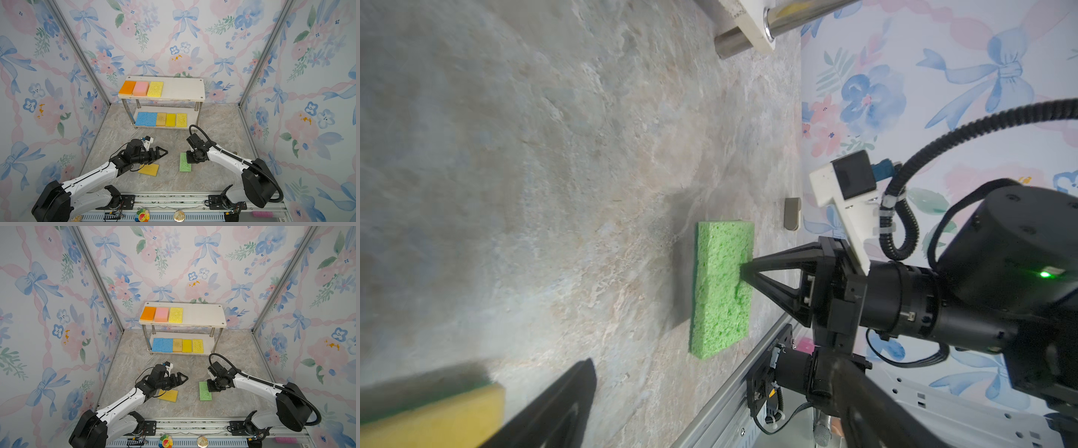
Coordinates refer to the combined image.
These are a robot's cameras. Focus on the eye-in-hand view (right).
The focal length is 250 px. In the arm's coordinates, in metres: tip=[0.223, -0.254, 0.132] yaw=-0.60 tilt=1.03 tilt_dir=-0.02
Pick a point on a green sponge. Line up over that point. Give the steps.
Green sponge: pixel (721, 286)
Going straight down, the gripper lands at: (557, 316)
Gap right in the image ≈ 0.118 m
Gap up in the image ≈ 0.005 m
Image right, in the arm's axes = (cos(yaw), sin(yaw)) = (cos(-0.60), sin(-0.60)) = (0.825, -0.565)
Image up, in the arm's axes = (-sin(yaw), cos(yaw)) = (0.565, 0.825)
Move = gap right · image right + gap up · image up = 0.118 · (0.825, -0.565) + 0.005 · (0.565, 0.825) = (0.100, -0.063) m
Target = tip + move = (0.223, -0.254) + (0.100, -0.063) = (0.323, -0.317) m
Length of the move = √(0.100² + (-0.063)²) = 0.118 m
Already lined up (within 0.02 m)? 0.118 ≥ 0.02, so no
